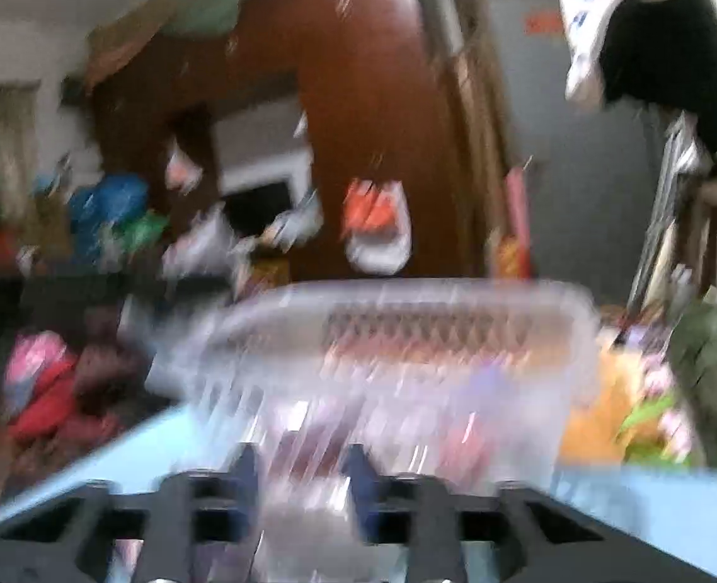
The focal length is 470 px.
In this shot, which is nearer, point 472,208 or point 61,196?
point 472,208

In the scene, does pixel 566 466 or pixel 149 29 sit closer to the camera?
pixel 566 466

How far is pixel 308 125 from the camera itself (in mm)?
2528

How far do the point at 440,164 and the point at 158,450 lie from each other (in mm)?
2125

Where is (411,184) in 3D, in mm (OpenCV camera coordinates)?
(275, -550, 2365)

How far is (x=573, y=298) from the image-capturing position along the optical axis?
0.319 metres

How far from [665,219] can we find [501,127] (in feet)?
4.047

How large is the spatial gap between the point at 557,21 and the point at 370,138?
128.4cm

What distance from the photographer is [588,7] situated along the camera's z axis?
0.837 metres

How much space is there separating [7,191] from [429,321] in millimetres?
3848

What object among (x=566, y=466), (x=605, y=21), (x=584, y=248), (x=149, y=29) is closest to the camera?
(x=566, y=466)

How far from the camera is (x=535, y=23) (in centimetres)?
216.6

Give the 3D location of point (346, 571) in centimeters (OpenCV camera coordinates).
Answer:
(-0.3, 13.1, 19.3)

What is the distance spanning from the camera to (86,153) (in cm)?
332.4

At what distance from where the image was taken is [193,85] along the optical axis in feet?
9.112

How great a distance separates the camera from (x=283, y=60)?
8.136ft

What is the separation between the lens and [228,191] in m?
3.369

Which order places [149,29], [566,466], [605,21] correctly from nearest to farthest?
[566,466] < [605,21] < [149,29]

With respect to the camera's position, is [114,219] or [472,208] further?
[114,219]

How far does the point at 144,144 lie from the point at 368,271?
76.94 inches

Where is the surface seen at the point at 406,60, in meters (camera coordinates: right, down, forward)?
(0.272, -1.188, 2.209)

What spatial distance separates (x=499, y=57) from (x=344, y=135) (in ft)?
3.273

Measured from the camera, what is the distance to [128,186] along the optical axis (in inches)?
116.54
